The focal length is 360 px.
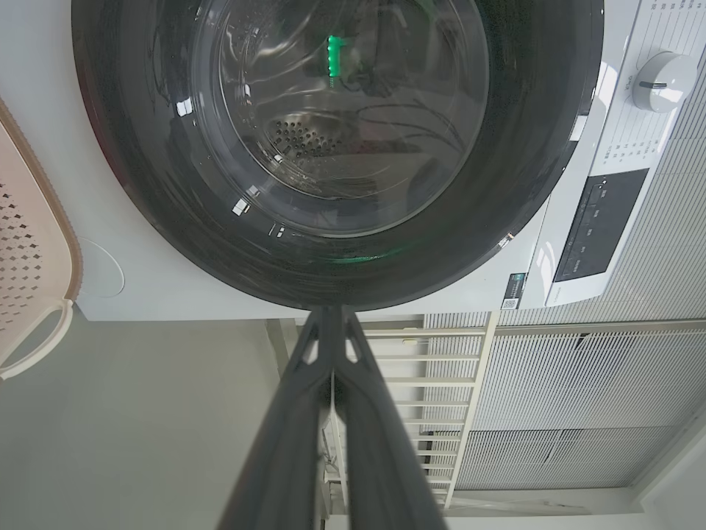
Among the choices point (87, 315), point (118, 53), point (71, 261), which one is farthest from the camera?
point (87, 315)

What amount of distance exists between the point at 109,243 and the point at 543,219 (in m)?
0.535

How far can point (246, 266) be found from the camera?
42.2 centimetres

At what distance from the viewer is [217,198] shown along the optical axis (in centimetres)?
40.3

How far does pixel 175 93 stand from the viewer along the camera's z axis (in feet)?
1.115

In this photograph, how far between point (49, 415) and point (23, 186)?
0.363 meters

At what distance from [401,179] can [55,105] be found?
0.381m

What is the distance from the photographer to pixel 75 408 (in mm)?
555

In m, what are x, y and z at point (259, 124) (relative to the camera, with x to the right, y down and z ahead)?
(-0.107, -0.160, 0.403)

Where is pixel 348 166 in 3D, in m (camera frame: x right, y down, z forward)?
(-0.006, -0.116, 0.427)

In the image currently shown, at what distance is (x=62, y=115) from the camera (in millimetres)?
350

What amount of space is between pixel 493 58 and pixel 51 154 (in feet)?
1.542

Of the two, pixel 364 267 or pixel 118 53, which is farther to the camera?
pixel 364 267

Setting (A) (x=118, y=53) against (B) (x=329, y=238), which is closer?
(A) (x=118, y=53)

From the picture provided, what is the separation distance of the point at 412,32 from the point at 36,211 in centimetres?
42.9

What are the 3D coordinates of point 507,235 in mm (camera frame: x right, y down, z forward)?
(160, -30, 382)

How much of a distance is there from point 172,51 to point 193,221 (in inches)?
6.60

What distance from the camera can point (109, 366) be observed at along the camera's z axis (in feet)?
2.069

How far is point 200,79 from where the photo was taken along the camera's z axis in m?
0.364

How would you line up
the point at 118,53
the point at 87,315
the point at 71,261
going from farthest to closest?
the point at 87,315
the point at 71,261
the point at 118,53

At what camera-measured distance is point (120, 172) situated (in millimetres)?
346

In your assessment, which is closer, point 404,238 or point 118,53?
point 118,53

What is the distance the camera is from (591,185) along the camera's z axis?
0.420 m
